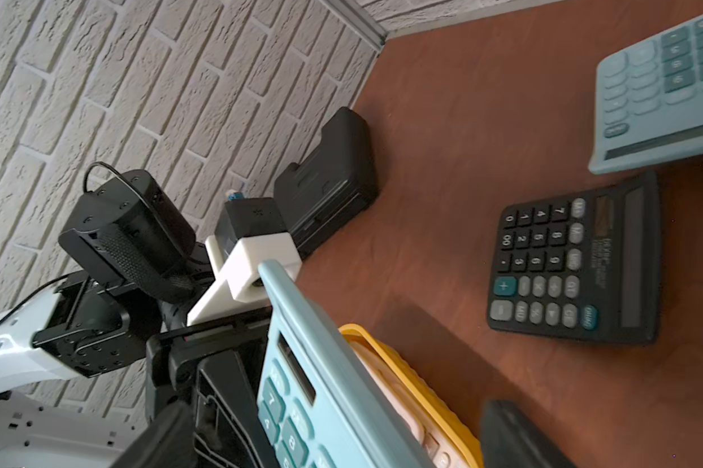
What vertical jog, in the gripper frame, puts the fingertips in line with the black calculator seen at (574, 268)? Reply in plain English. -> The TCP, moving up or down in the gripper frame to center on the black calculator seen at (574, 268), needs to go 0.090 m down.
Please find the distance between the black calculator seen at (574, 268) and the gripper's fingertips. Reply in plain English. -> Right now, the black calculator seen at (574, 268) is 0.282 m from the gripper tips.
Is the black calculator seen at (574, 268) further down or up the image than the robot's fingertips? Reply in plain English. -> In the image, the black calculator seen at (574, 268) appears further up.
